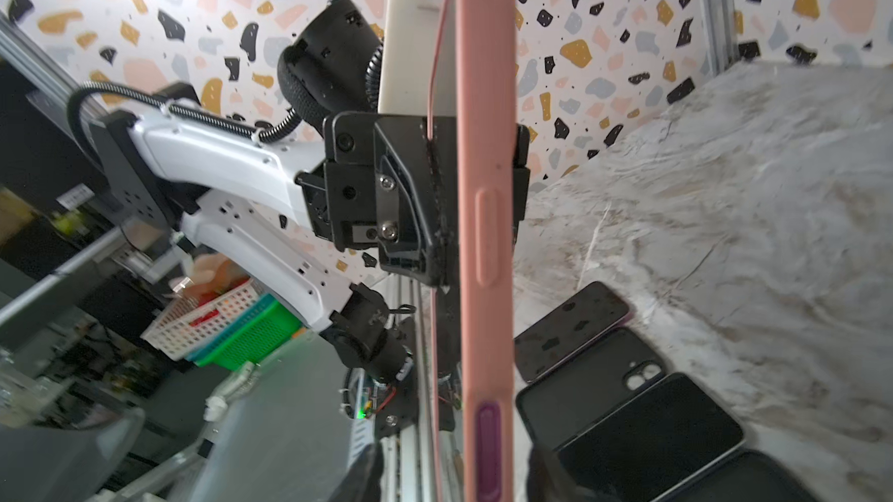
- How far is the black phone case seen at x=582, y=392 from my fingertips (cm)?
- roughly 30.1 cm
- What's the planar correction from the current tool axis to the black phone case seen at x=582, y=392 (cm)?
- right 13.5 cm, down 18.3 cm
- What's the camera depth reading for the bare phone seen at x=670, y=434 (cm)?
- roughly 28.8 cm
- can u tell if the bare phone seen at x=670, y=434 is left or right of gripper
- right
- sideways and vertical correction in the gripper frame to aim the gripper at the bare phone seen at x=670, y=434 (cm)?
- right 18.4 cm, down 16.2 cm
